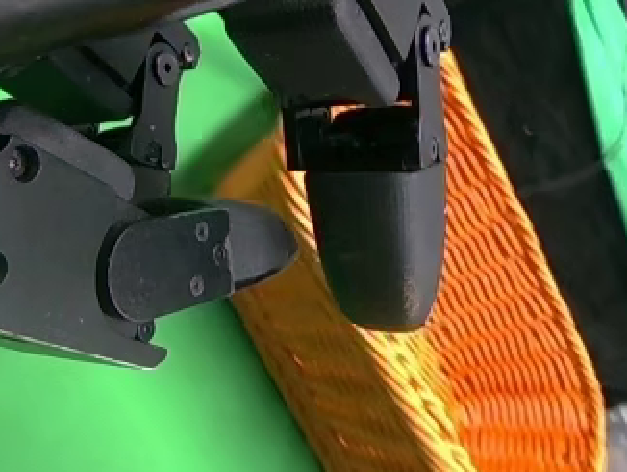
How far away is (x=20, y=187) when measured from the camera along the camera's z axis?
89 mm

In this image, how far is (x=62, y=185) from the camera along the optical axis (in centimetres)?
9.5

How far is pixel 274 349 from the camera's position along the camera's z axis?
1.110 ft

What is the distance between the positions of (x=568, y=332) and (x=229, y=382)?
25.0cm

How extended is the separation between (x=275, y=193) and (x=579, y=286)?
799 millimetres

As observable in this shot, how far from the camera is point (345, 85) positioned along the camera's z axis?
0.121 meters

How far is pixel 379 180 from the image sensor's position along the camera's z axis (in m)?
0.133

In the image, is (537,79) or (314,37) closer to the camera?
(314,37)

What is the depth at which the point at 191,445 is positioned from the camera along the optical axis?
30.3cm

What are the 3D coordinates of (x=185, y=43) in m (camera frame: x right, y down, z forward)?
(-0.025, -0.038, 0.146)

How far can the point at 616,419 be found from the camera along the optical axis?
1088 millimetres

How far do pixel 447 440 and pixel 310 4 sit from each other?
0.217 m

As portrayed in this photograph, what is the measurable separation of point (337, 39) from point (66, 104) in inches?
1.82

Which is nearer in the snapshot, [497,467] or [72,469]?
[72,469]

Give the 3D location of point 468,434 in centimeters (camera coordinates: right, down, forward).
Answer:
(9.5, 12.0, 46.9)

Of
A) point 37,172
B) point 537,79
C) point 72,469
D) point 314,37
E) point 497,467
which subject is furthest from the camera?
point 537,79

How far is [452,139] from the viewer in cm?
42.7

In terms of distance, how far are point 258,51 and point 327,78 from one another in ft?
0.039

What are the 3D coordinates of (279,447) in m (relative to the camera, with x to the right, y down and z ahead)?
(-0.015, 0.093, 0.344)

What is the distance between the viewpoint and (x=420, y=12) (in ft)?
0.421

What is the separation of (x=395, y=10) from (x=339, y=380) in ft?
0.726

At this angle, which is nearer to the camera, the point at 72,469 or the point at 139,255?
the point at 139,255

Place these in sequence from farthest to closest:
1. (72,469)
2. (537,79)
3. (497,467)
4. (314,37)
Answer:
(537,79) > (497,467) > (72,469) > (314,37)
